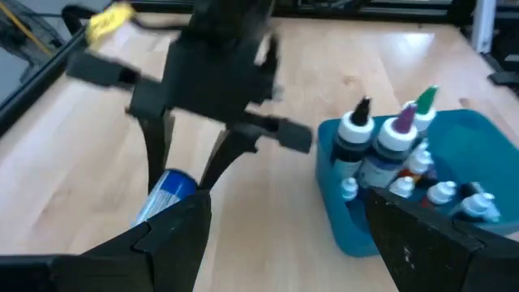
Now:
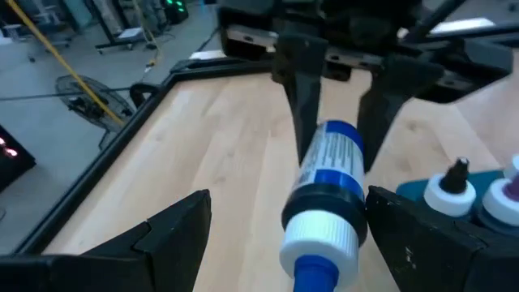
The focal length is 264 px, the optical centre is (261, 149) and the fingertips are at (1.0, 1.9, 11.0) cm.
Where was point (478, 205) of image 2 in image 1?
[375, 137]
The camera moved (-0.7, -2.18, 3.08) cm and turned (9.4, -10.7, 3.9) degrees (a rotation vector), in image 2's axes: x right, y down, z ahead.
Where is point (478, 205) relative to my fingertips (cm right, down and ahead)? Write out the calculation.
Match in image 1: (375, 137)
Lens distortion: small
With the camera's turn undone = (375, 137) rotated by (-9.4, 10.7, -3.9) degrees = (440, 171)
Shift in x = 440 - 478 = -38 px
Pixels from centre = 440 - 261 = 179 px
Depth = (focal length * move right - pixels from centre * move ahead) / shift = (264 * (-0.7) - 179 * 3.08) / (-38) = (-184.8 - 551.32) / (-38) = -736.12 / (-38) = 19.4 cm
Right of the camera: about 16.2 cm
Down from the camera: about 4.2 cm
From the fingertips = (right, down, depth) - fingertips = (16.2, 4.2, 19.4) - (1.0, 1.9, 11.0) = (15.2, 2.3, 8.4) cm
Would the fingertips close on that exact spot? no
